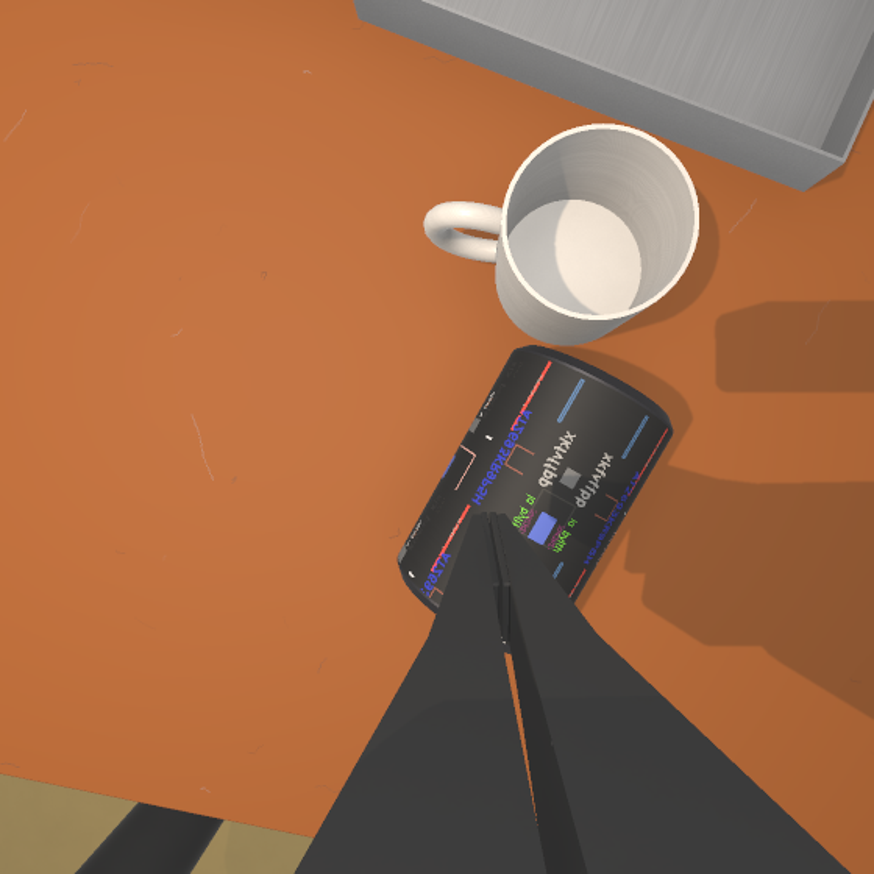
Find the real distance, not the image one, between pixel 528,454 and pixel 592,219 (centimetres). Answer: 13cm.
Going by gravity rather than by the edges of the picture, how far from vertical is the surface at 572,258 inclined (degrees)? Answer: 90 deg.
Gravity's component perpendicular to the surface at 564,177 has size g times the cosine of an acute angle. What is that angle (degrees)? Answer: 90 deg.
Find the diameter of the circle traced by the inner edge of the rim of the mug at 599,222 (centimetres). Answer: 7cm.
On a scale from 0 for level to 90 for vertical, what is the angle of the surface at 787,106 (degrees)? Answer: 0 deg.
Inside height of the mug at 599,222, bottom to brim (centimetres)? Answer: 6cm.
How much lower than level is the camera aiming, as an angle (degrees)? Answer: 86 deg.
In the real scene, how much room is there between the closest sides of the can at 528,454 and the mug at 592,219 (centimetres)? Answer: 1cm.
